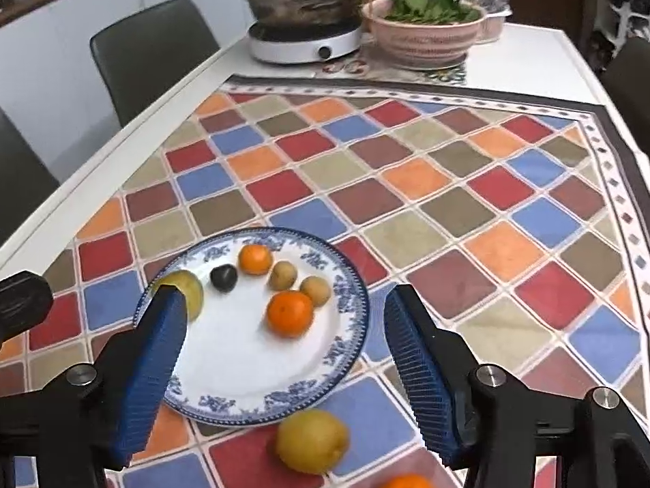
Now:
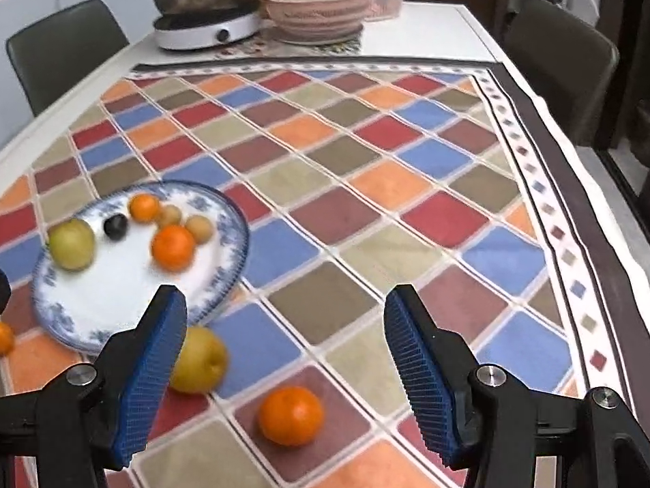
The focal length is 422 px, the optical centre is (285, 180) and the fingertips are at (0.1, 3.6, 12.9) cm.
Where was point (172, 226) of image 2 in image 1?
[291, 290]
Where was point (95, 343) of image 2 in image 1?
[205, 410]
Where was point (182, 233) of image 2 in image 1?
[302, 300]
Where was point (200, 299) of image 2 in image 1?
[317, 373]
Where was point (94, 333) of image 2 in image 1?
[204, 399]
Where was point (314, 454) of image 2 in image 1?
out of view
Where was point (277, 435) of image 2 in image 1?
out of view
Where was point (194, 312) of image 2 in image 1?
[312, 387]
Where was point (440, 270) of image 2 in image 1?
[548, 353]
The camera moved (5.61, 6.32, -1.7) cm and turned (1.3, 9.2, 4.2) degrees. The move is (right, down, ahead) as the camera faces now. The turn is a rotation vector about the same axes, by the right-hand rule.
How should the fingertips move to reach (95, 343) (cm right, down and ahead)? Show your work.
Same point in image 1: (205, 410)
Lens distortion: too large to triangulate
Estimated depth ≈ 28.8 cm
Right of the camera ≈ -14.9 cm
Down from the camera ≈ 12.8 cm
Offset = (right, down, depth) - fingertips = (-14.9, 12.8, 28.8) - (0.1, 3.6, 12.9) = (-15.0, 9.2, 15.9) cm
Between the fingers? no
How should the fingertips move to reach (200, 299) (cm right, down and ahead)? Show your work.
Same point in image 1: (317, 373)
Lens distortion: too large to triangulate
Estimated depth ≈ 32.3 cm
Right of the camera ≈ -6.8 cm
Down from the camera ≈ 9.6 cm
Offset = (right, down, depth) - fingertips = (-6.8, 9.6, 32.3) - (0.1, 3.6, 12.9) = (-6.9, 6.0, 19.4) cm
Between the fingers? no
